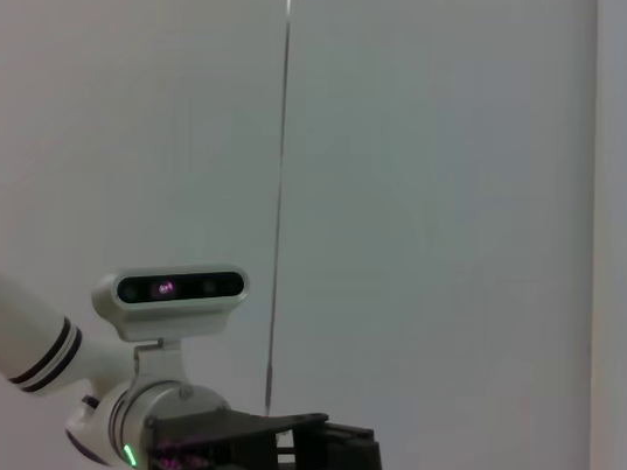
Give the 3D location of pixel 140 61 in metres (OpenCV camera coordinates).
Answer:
(-0.174, -0.176, 0.716)

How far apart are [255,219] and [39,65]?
0.850ft

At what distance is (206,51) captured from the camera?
72.8 centimetres

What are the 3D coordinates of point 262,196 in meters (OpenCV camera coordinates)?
(-0.053, -0.040, 0.732)

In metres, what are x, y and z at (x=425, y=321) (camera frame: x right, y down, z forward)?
(0.120, 0.093, 0.760)

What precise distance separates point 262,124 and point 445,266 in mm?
249

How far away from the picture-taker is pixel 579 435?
785 mm

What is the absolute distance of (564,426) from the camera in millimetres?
782

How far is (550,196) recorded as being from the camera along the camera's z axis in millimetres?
790

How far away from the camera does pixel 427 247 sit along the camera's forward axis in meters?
0.763

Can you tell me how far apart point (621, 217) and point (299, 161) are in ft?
1.134

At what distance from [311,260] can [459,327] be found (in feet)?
0.584

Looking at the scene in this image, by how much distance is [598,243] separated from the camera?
79.0 cm

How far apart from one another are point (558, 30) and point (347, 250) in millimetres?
346

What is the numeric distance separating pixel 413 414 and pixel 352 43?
40.1 cm

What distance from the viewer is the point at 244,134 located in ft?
2.399

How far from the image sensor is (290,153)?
0.740m

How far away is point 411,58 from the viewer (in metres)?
0.767
